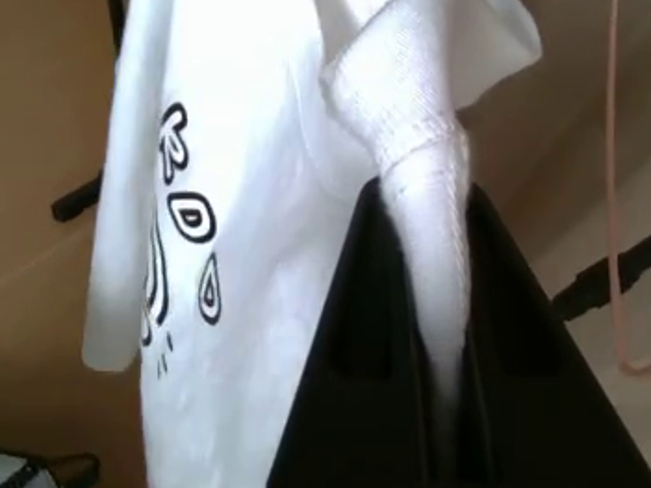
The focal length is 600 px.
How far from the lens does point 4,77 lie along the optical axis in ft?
4.43

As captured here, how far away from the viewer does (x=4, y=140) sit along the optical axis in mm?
1292

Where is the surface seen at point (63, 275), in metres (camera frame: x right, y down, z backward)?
(-0.507, 0.060, -1.211)

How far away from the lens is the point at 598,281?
0.55m

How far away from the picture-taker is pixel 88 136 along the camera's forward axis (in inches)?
52.84

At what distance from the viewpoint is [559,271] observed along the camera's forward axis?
1.08 metres

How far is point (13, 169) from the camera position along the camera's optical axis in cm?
127.2

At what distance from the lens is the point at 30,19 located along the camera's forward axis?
1420 millimetres

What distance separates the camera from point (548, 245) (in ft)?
3.46

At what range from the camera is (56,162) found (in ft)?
4.27
